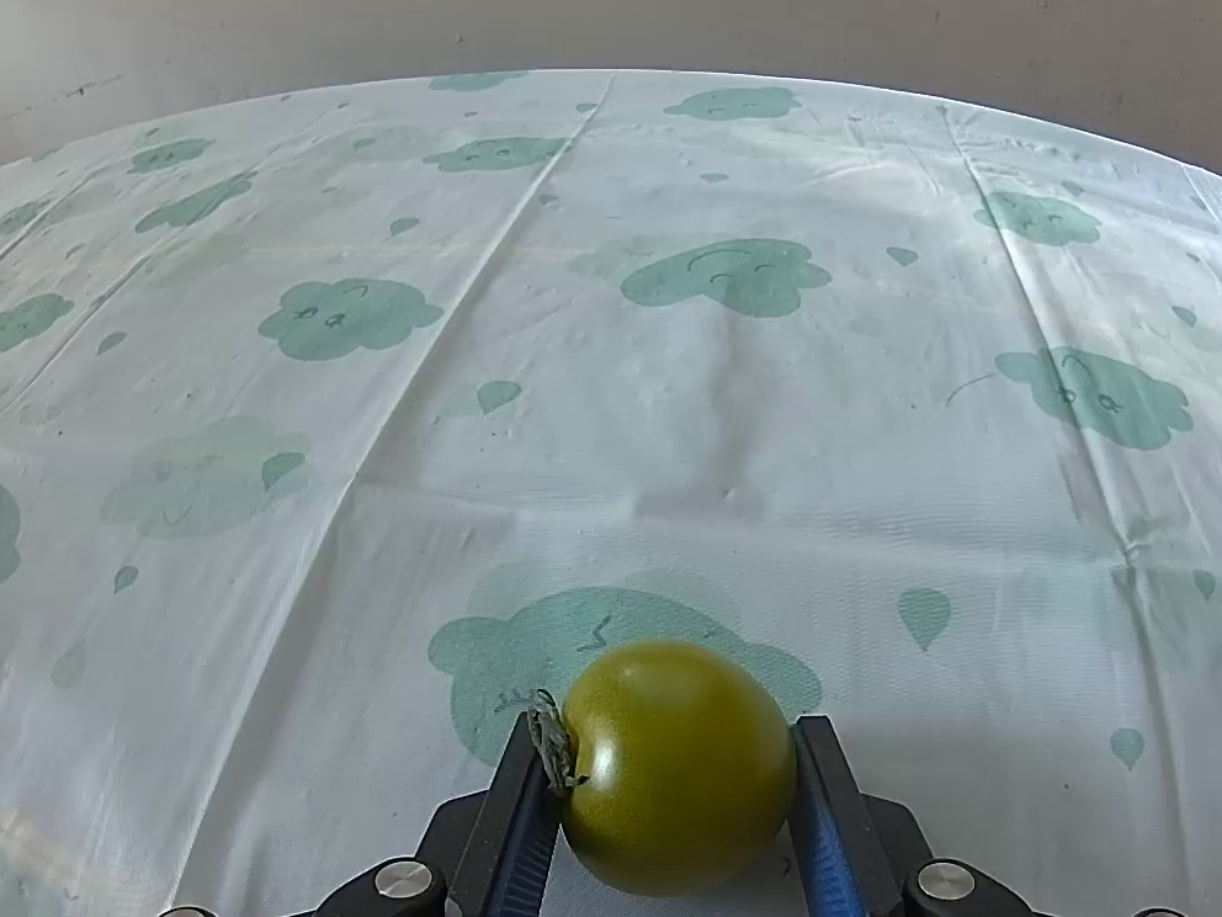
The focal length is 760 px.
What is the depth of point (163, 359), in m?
0.21
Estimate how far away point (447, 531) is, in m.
0.16
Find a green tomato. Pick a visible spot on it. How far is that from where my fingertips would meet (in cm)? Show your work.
Where the fingertips would meet: pixel (673, 748), depth ≈ 12.9 cm
Green tomato: pixel (681, 747), depth ≈ 9.6 cm
Ahead = object depth − fingertip depth = 9.6 − 12.9 = -3.3 cm
Right of the fingertips ≈ 0.1 cm
Down from the fingertips ≈ -0.9 cm
Distance = √(ahead² + right² + down²) = √((-3.3)² + 0.1² + (-0.9)²) = 3.4 cm
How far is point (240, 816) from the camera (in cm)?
11.6
